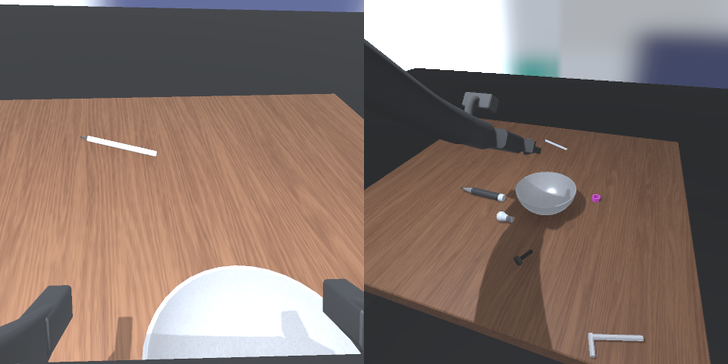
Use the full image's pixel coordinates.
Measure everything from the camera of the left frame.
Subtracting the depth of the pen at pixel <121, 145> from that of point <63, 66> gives 88.2 in.
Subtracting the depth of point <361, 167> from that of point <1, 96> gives 70.2 in.
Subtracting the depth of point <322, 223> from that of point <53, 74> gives 86.1 in.
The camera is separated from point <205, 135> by 20.0 in.
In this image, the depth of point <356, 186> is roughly 17.4 in.
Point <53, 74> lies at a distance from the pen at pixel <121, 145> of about 94.6 in.
